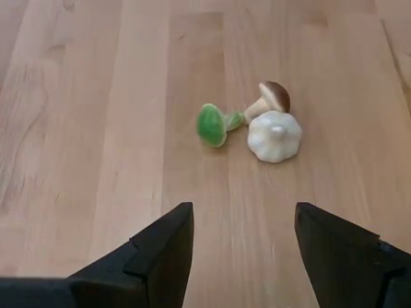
So is the white bulb together located at (267, 129) left of the fingers, or right of them?
=> right
In gripper-forward terms, how far away is the white bulb together located at (267, 129) from the tips in inches?
=> 3.8
